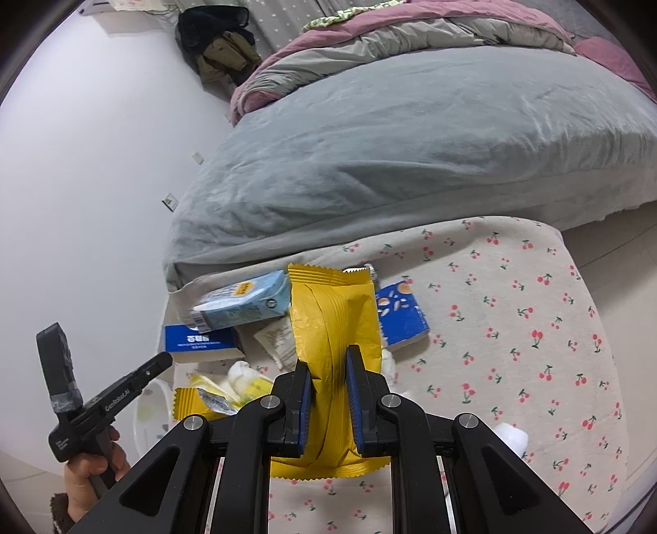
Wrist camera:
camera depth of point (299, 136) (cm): 32.3
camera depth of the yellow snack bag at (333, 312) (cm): 12.7
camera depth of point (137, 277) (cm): 79.4
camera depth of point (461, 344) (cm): 21.0
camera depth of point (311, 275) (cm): 13.8
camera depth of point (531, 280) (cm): 19.9
